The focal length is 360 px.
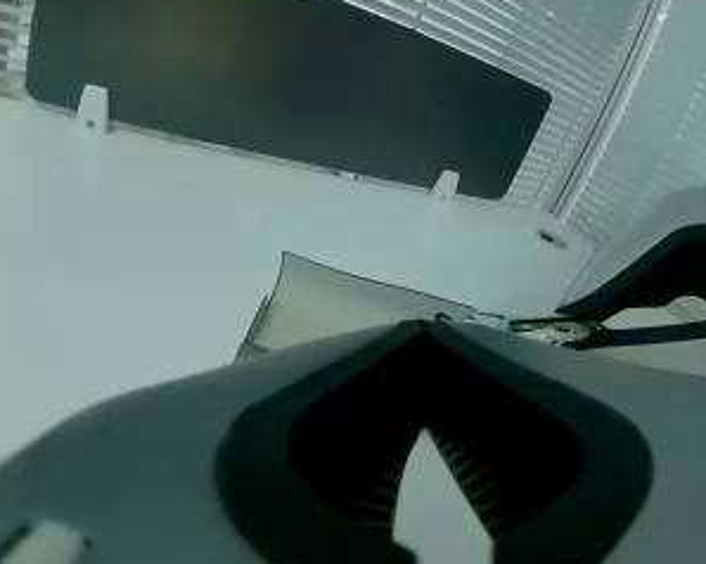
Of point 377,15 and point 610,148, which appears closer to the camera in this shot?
point 377,15

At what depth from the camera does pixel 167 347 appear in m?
0.24

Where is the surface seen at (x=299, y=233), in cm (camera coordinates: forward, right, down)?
(39.0, -5.7, -5.0)

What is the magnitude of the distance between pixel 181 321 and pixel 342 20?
0.37m

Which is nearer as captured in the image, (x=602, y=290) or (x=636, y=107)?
(x=602, y=290)

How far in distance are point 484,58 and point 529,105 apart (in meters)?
0.12

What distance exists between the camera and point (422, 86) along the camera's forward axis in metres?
0.44

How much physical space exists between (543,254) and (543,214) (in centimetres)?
22.6

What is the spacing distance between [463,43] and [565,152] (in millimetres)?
375

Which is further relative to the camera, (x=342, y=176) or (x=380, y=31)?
(x=342, y=176)

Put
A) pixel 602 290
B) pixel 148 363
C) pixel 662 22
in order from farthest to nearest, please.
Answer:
pixel 662 22 > pixel 148 363 > pixel 602 290

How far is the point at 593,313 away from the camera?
0.15 meters

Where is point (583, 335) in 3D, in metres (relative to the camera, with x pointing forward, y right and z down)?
(0.140, 0.096, 0.029)

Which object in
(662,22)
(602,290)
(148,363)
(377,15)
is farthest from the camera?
(662,22)

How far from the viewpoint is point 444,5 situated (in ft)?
1.31

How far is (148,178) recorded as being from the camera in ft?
1.19

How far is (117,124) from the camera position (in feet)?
1.30

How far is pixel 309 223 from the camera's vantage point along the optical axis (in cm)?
40.6

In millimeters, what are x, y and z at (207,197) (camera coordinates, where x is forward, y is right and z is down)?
(376, -158, -82)

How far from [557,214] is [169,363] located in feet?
2.64

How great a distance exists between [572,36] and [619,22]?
5.84 inches

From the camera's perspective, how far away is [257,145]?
456mm

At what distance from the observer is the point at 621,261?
5.43 inches
